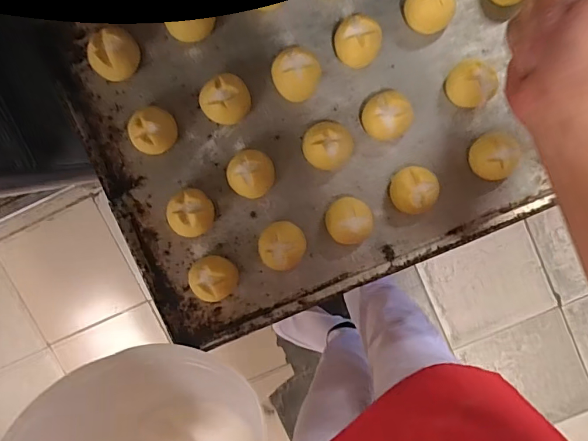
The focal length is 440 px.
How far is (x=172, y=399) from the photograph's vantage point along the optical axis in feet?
1.060

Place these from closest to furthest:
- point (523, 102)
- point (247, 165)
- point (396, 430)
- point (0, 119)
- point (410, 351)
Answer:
1. point (523, 102)
2. point (247, 165)
3. point (396, 430)
4. point (410, 351)
5. point (0, 119)

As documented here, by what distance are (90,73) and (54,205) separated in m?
0.894

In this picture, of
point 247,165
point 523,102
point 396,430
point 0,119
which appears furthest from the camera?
point 0,119

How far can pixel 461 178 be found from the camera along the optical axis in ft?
1.318

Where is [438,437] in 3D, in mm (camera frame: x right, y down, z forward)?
(148, 222, 449)

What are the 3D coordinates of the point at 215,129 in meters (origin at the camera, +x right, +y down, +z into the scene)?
(-0.072, -0.083, 0.401)

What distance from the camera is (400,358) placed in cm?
61.9

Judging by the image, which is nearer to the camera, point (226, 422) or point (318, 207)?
point (226, 422)

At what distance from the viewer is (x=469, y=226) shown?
0.398m

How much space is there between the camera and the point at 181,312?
403 mm

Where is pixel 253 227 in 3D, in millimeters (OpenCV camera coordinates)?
(-37, 7, 406)

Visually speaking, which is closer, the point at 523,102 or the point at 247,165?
the point at 523,102

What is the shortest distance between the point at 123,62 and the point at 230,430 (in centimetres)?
30.7

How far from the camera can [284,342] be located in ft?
3.713

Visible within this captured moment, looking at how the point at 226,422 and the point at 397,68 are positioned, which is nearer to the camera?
the point at 226,422

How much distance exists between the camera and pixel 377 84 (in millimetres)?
397

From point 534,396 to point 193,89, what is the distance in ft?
3.890

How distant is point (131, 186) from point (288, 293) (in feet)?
0.562

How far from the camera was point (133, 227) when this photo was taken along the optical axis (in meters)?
0.394

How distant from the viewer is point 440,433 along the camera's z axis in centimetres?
45.3

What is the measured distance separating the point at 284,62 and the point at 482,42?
0.593 ft

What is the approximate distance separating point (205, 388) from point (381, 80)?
0.965 ft
